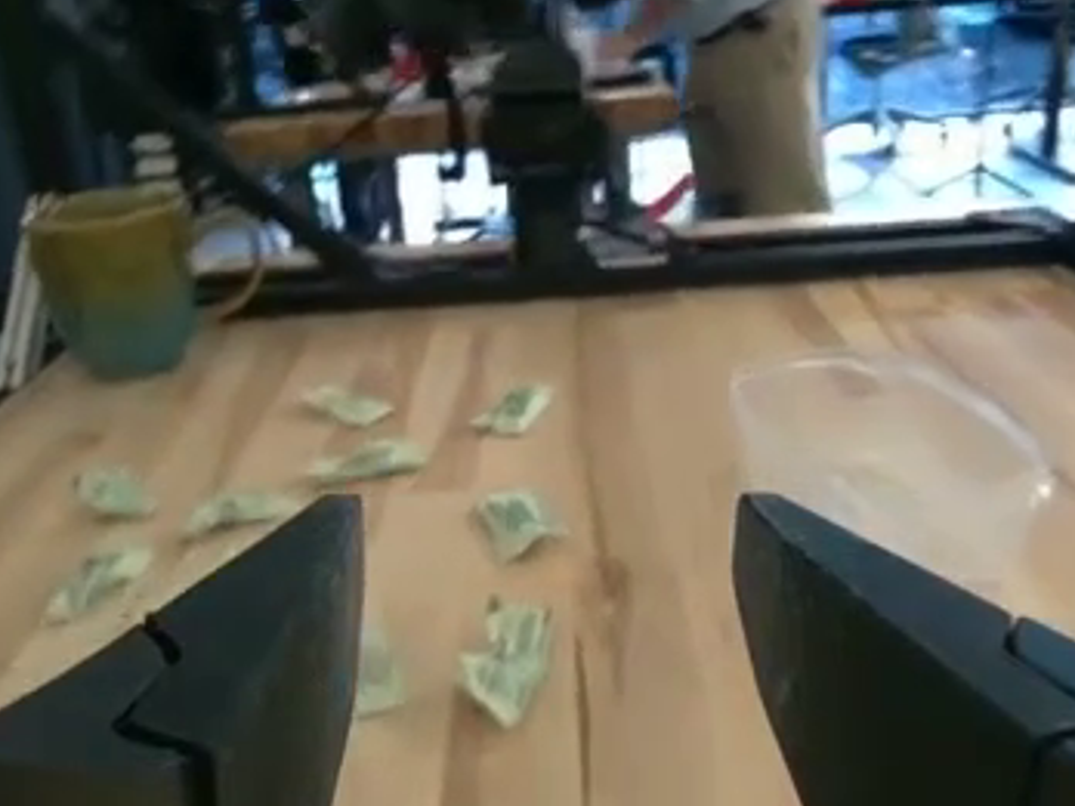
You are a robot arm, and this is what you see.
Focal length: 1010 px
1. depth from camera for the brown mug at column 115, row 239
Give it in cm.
Estimated at 61.8 centimetres.
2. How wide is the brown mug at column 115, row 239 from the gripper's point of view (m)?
I'd say 0.127 metres.
